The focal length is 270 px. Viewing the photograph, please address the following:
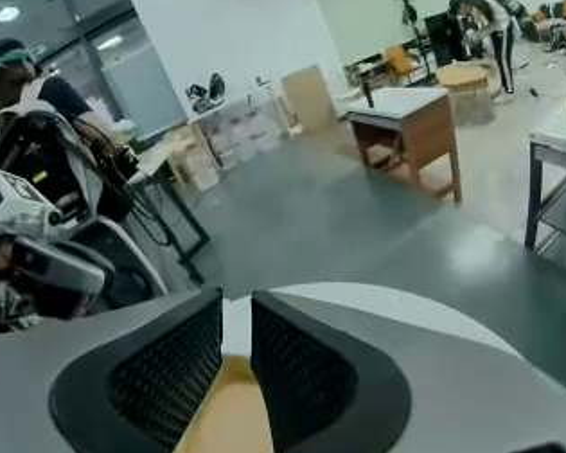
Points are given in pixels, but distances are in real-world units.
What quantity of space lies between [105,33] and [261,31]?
2.22m

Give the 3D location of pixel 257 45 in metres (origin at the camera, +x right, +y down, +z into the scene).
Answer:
(-0.264, -2.366, 3.077)

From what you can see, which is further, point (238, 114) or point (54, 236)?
point (238, 114)

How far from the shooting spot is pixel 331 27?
3283mm

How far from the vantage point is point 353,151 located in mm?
2342

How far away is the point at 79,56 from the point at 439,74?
15.485ft

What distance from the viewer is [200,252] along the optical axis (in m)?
1.88

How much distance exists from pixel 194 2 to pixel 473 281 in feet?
12.73

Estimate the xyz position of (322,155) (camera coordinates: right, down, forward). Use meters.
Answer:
(0.383, -0.650, 2.517)

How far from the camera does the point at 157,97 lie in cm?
316.6

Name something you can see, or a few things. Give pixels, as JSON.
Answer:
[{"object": "container", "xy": [236, 425]}]

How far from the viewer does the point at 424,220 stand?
1.38 meters

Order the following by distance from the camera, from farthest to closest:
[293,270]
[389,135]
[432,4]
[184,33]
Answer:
[432,4], [184,33], [389,135], [293,270]

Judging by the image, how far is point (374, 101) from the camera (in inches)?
63.60

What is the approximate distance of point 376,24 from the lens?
344.1cm

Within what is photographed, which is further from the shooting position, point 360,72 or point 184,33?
point 360,72

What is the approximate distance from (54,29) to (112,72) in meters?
1.16

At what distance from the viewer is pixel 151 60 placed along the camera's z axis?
2904 millimetres
